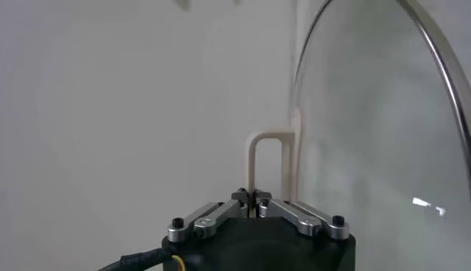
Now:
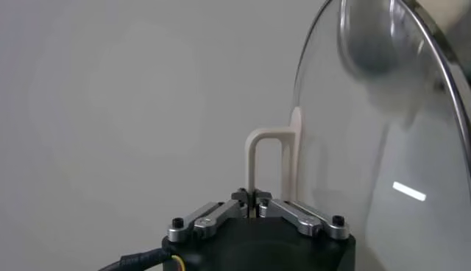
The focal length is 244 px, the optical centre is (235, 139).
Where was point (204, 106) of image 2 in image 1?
[110, 77]
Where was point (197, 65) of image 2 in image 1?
[99, 35]
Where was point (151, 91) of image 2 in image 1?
[57, 66]
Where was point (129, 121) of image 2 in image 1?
[38, 99]
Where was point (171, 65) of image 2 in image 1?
[74, 37]
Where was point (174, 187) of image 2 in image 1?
[90, 164]
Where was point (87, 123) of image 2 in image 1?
out of view
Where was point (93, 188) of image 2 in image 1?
[7, 173]
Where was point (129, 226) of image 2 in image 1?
[49, 211]
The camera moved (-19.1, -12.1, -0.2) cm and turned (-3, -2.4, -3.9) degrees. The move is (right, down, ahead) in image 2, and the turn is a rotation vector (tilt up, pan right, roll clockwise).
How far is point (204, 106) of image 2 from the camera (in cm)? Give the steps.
Same point in image 1: (110, 77)
Lens distortion: small
Without the rotation = (110, 77) rotated by (3, 2.4, 3.9) degrees = (126, 57)
Shift in x = 126 - 204 = -78 px
Pixels from centre = 126 - 235 = -109 px
Depth = (focal length × move right - pixels from centre × move ahead) / shift = (244 × (-19.1) - (-109) × (-0.2)) / (-78) = (-4660.4 - 21.8) / (-78) = -4682.2 / (-78) = 60.0 cm
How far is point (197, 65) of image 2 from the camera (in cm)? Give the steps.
Same point in image 1: (99, 35)
Lens distortion: small
Without the rotation = (99, 35) rotated by (3, 2.4, 3.9) degrees = (117, 13)
Shift in x = 117 - 197 = -80 px
Pixels from centre = 117 - 235 = -118 px
Depth = (focal length × move right - pixels from centre × move ahead) / shift = (244 × (-19.1) - (-118) × (-0.2)) / (-80) = (-4660.4 - 23.6) / (-80) = -4684 / (-80) = 58.5 cm
